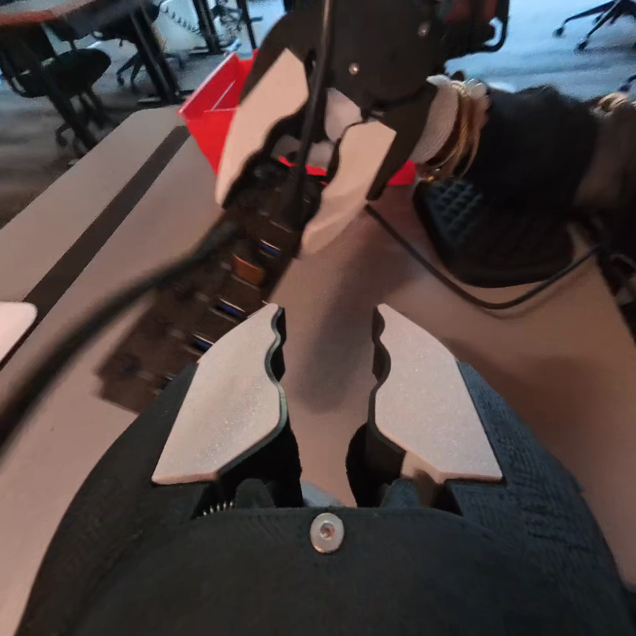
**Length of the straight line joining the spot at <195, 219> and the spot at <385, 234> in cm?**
approx. 25.2 centimetres

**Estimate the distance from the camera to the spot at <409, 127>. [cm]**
approx. 17.3 centimetres

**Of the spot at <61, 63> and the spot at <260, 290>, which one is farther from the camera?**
the spot at <61, 63>

